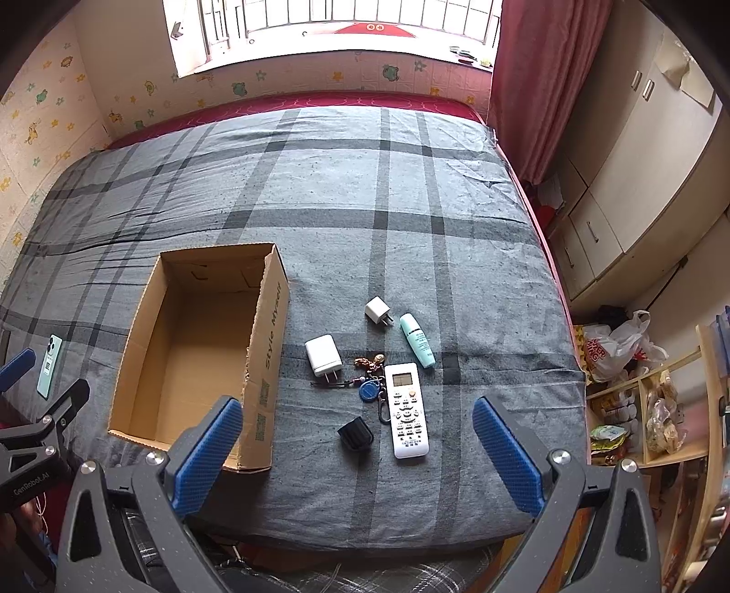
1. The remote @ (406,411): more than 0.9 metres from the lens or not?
no
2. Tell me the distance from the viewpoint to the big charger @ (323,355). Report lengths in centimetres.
40 centimetres
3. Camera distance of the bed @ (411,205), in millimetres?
562 millimetres
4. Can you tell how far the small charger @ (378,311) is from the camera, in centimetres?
43 centimetres
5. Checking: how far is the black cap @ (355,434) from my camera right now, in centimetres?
34 centimetres
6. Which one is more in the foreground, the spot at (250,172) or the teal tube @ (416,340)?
the teal tube @ (416,340)
